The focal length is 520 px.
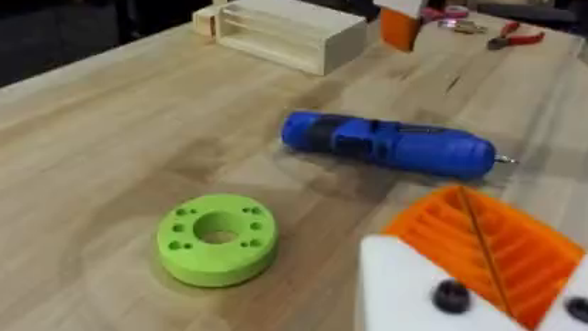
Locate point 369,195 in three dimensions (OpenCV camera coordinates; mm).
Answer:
(69, 27, 467)

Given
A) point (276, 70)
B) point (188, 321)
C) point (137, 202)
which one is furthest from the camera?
point (276, 70)

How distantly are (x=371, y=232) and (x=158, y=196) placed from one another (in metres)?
0.186

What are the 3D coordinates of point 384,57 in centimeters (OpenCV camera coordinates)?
(13.1, -15.6, 73.9)

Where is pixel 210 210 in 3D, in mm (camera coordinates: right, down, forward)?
(-64, 35, 410)

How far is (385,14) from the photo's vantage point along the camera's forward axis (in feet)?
1.174

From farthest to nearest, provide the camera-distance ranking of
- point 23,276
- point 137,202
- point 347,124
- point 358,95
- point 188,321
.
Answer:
point 358,95
point 347,124
point 137,202
point 23,276
point 188,321

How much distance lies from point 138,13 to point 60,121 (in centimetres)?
204.5

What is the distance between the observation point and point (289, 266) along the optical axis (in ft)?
1.281

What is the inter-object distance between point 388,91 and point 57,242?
1.345 ft

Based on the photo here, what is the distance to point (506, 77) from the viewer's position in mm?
698

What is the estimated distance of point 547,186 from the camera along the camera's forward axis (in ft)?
1.587

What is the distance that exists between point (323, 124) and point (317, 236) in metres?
0.128

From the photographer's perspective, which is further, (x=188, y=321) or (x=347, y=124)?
(x=347, y=124)

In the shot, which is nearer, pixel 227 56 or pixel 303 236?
pixel 303 236

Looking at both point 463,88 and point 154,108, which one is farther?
point 463,88

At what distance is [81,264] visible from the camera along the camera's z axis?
1.277 ft

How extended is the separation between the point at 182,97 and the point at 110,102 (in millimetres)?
78

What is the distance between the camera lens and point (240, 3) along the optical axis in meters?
0.749

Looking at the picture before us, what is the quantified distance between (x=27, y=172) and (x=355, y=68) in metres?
0.412

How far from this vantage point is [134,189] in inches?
18.31

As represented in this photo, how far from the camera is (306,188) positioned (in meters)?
0.473

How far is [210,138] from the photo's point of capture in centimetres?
53.9
